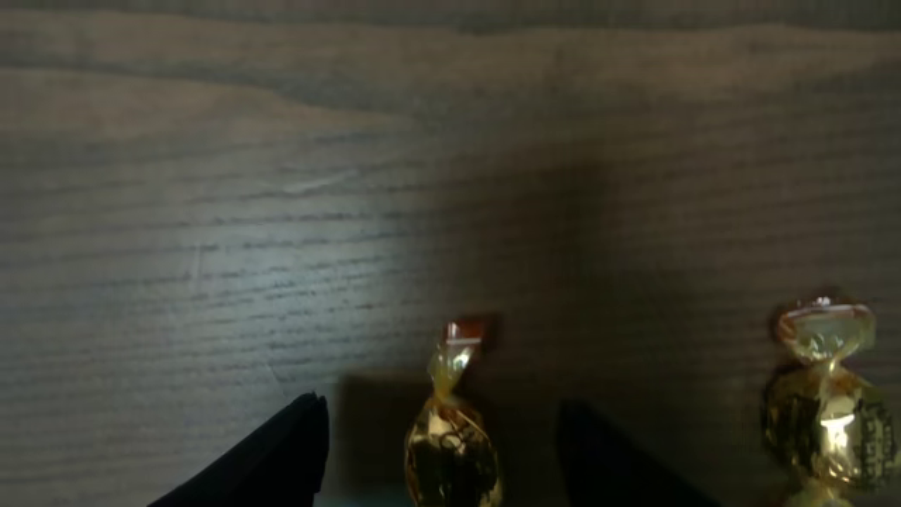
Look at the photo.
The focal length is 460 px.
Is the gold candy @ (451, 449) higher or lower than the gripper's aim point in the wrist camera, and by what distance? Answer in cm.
0.9 centimeters down
